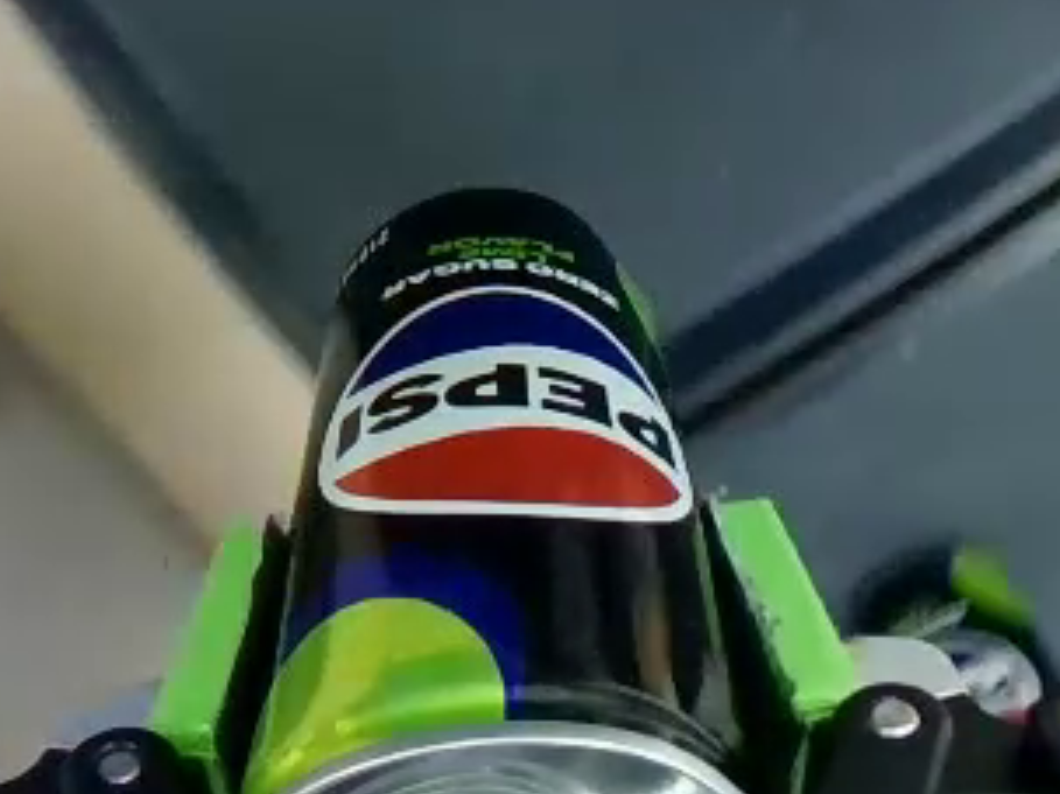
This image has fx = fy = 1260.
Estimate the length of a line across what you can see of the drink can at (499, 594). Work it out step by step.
Physical size: about 4.6 cm
Edge pixels: (285, 594), (750, 594)
Size in pixels = 750 - 285 = 465 px
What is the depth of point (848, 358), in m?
0.321
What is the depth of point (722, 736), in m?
0.101
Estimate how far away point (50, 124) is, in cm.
28.7
